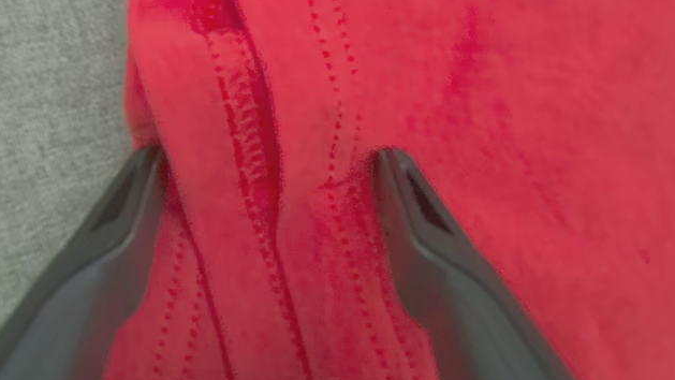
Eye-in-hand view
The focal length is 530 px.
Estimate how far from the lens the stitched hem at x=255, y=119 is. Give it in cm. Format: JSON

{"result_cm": 9.2}

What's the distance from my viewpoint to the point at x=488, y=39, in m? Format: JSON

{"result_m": 0.110}

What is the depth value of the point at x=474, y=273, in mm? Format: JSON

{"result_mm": 78}

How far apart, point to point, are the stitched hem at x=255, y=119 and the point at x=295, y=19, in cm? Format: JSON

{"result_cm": 2.0}

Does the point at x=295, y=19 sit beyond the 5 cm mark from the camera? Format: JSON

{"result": true}

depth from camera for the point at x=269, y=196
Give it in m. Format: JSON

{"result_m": 0.095}

